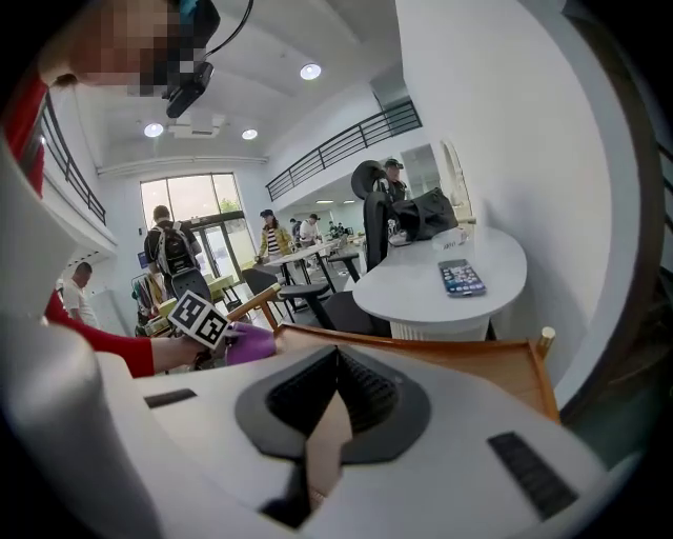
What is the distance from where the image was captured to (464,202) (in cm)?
111.4

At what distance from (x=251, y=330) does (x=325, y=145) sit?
5.193m

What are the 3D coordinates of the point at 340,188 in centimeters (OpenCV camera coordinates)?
(5.3, -251.5, 485.4)

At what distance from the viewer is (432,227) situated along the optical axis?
2.238ft

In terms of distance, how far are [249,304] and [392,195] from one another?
67.6 centimetres

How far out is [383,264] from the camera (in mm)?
540

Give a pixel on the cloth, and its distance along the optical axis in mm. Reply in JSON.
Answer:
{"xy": [250, 343], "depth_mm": 364}

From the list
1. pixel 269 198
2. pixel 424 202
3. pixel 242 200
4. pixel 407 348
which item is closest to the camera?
pixel 407 348

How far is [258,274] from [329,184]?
3956 millimetres

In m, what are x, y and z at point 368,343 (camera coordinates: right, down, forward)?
(0.065, 0.167, 0.322)

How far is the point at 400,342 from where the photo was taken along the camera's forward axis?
0.925 feet

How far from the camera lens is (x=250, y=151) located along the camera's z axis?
461.4 centimetres

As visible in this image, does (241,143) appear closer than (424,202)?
No

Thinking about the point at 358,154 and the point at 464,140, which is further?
the point at 358,154

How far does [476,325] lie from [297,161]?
5.834 m

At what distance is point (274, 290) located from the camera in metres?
0.501

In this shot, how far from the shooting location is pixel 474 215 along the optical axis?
1.011 m

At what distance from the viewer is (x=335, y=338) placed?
1.230 ft
